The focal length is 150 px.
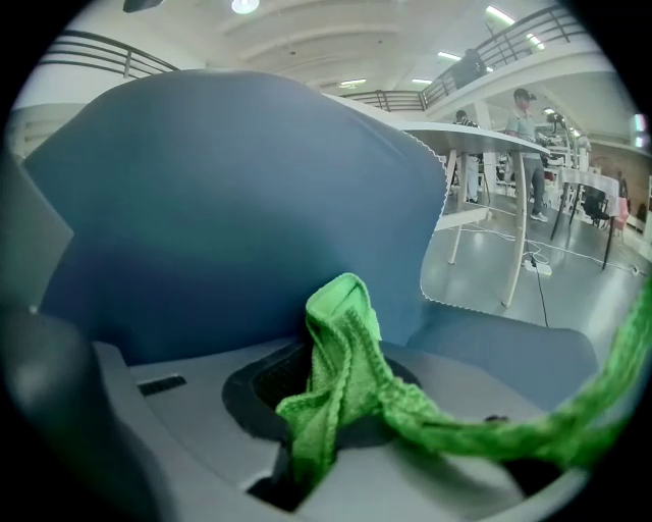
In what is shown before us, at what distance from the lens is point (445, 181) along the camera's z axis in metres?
0.19
